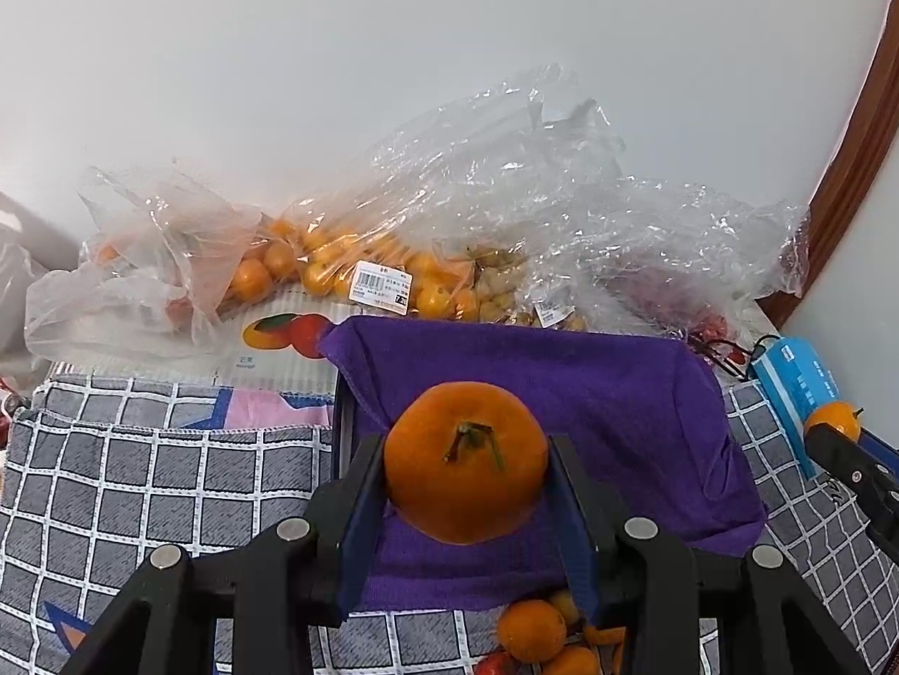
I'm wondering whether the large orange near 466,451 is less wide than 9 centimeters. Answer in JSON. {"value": true}
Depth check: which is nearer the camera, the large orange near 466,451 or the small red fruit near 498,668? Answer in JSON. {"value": "large orange"}
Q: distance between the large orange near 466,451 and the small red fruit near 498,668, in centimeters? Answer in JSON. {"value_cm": 19.1}
